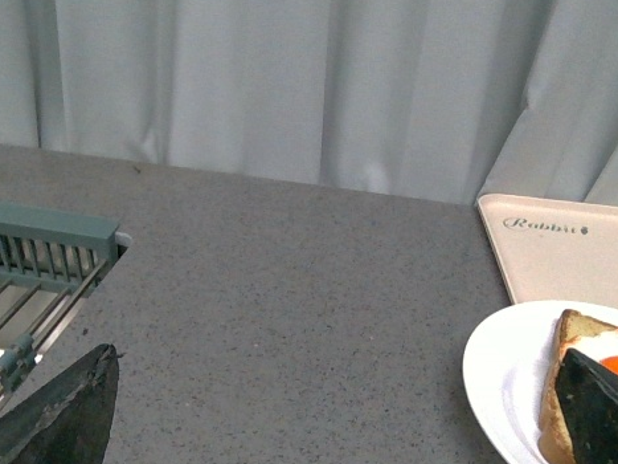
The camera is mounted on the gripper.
For this image, determine the depth of the plate.
0.390 m
Report the point-to-point distance between the spot at pixel (417, 200) and the spot at pixel (99, 170).
0.415 m
how far between the spot at pixel (445, 131) and the spot at pixel (338, 336)
0.310 m
